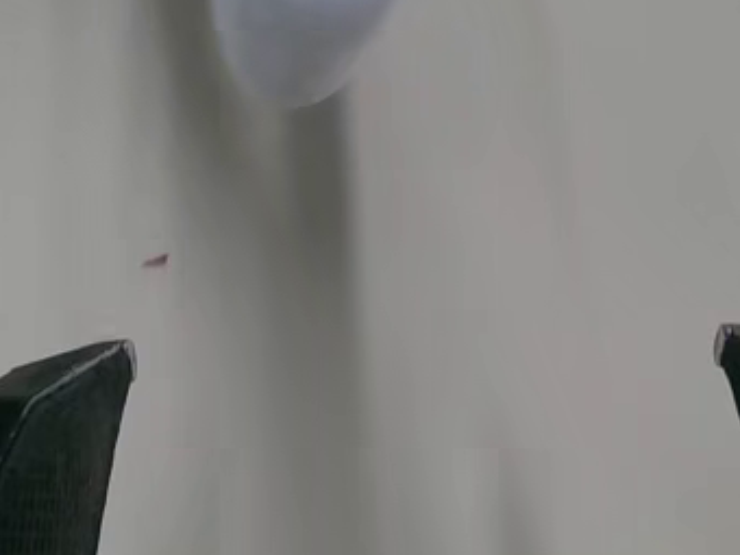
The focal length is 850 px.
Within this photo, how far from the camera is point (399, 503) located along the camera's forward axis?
23.7 cm

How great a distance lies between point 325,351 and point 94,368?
15.6cm

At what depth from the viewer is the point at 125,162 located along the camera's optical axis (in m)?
0.245

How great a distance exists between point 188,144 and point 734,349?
18.7 cm

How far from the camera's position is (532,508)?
24.6 centimetres

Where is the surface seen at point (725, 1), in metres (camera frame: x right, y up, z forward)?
(0.139, 0.108, 0.334)

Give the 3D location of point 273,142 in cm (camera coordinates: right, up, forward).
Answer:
(-3.0, 4.1, 26.0)

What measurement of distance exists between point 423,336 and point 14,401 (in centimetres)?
18.5

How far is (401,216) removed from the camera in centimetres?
26.5

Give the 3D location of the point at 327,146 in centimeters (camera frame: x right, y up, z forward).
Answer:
(-1.4, 4.0, 26.5)

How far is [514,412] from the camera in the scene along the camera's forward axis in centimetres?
25.4

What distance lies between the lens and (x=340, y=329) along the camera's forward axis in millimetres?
248

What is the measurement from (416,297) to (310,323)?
0.112 ft

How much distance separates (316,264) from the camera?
25.3 centimetres

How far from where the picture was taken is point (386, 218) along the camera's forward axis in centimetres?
26.4

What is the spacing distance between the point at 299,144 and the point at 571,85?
4.04 inches

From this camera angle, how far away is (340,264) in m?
0.255
